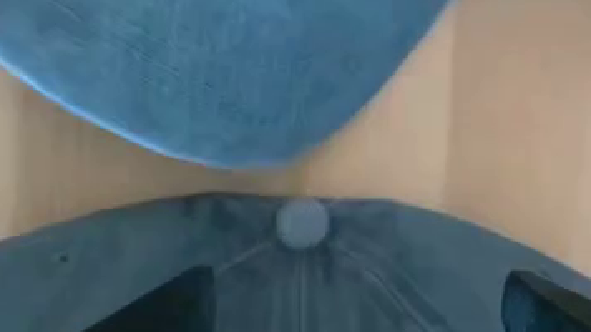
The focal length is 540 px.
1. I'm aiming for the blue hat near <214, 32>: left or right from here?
Left.
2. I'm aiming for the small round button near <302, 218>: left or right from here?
Left.
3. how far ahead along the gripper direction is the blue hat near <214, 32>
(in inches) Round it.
3in.
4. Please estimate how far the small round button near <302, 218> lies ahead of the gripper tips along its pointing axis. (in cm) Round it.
6cm.
